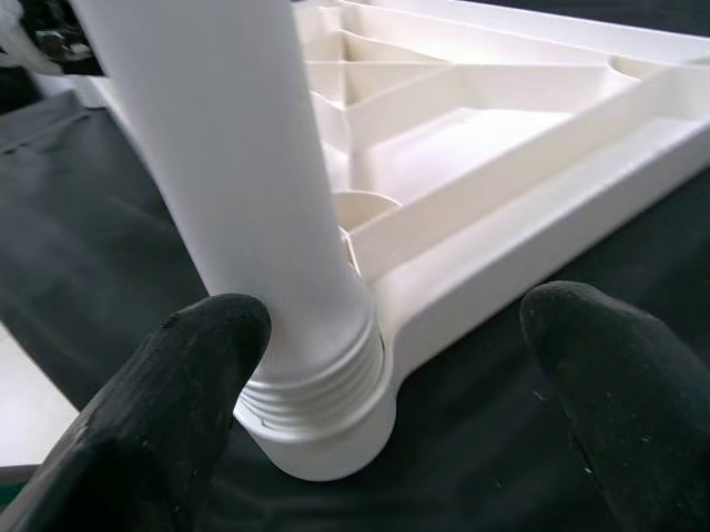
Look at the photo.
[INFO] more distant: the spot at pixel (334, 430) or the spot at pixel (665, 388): The spot at pixel (334, 430).
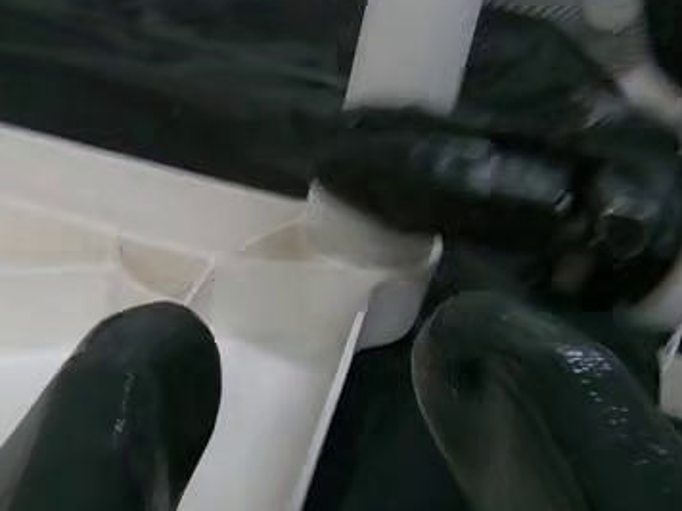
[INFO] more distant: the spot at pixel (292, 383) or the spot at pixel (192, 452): The spot at pixel (292, 383).
